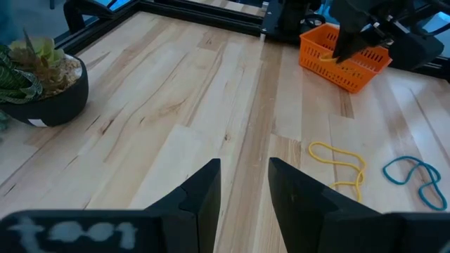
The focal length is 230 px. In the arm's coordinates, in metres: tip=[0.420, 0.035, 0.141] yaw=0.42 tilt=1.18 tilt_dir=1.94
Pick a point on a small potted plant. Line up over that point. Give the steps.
Small potted plant: at (44, 85)
Going straight down, the gripper lands: below the picture
Offset right in the picture ≈ -0.198 m
Offset up in the picture ≈ 0.141 m
Picture right, in the arm's axes = (cos(yaw), sin(yaw)) = (cos(0.42), sin(0.42)) = (0.913, 0.408)
Picture up, in the arm's axes = (-sin(yaw), cos(yaw)) = (-0.408, 0.913)
Move = offset right · picture right + offset up · picture up = -0.198 · (0.913, 0.408) + 0.141 · (-0.408, 0.913) = (-0.238, 0.048) m
Target = tip + move = (0.420, 0.035) + (-0.238, 0.048) = (0.182, 0.083) m
Length of the move = √((-0.238)² + 0.048²) = 0.243 m
Already lined up (within 0.02 m)? 0.243 ≥ 0.02, so no
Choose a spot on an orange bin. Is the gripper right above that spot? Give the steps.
Orange bin: at (350, 74)
Going straight down, the gripper lands: below the picture
Offset right in the picture ≈ 0.219 m
Offset up in the picture ≈ 0.289 m
Picture right, in the arm's axes = (cos(yaw), sin(yaw)) = (cos(0.42), sin(0.42)) = (0.913, 0.408)
Picture up, in the arm's axes = (-sin(yaw), cos(yaw)) = (-0.408, 0.913)
Move = offset right · picture right + offset up · picture up = 0.219 · (0.913, 0.408) + 0.289 · (-0.408, 0.913) = (0.082, 0.353) m
Target = tip + move = (0.420, 0.035) + (0.082, 0.353) = (0.502, 0.388) m
Length of the move = √(0.082² + 0.353²) = 0.362 m
Lined up (within 0.02 m)? 0.362 ≥ 0.02, so no
